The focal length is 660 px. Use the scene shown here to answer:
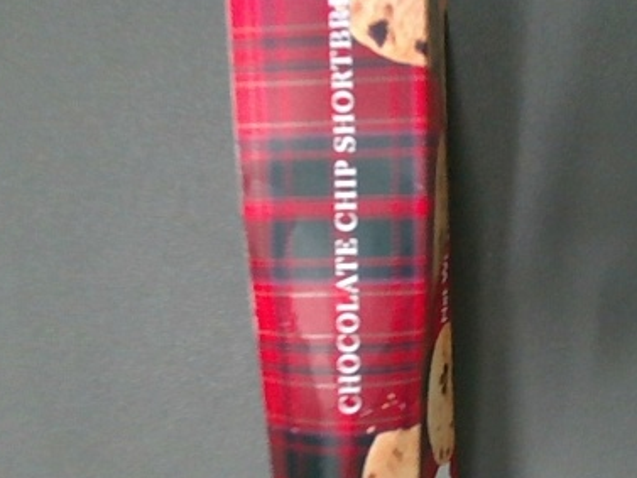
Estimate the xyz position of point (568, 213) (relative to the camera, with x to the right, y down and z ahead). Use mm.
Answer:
(81, -8, 207)

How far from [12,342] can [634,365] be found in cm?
22.1

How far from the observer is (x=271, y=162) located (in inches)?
5.29

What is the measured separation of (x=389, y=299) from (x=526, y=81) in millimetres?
108

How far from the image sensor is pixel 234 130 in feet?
0.737

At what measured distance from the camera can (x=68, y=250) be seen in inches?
9.48

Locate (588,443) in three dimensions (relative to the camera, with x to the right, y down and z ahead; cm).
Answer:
(9.4, 7.1, 21.4)

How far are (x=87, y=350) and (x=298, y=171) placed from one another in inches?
5.78

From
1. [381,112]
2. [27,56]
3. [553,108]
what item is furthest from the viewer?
[27,56]

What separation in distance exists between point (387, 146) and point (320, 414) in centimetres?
5.7

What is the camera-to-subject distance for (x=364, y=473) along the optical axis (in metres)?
0.134

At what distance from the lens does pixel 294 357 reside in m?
0.136

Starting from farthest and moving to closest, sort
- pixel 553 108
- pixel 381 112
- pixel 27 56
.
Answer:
1. pixel 27 56
2. pixel 553 108
3. pixel 381 112

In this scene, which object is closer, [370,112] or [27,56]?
[370,112]

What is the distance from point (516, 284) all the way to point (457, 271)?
0.020 meters

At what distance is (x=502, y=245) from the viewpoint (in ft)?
0.695

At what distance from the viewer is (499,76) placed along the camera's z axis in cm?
20.7

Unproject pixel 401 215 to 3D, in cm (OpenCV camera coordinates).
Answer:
(1.7, -0.5, 13.1)

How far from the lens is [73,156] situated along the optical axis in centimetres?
23.6

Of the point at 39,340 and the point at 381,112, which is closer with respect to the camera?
the point at 381,112

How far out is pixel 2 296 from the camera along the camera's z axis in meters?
0.248

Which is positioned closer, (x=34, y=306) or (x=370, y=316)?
(x=370, y=316)
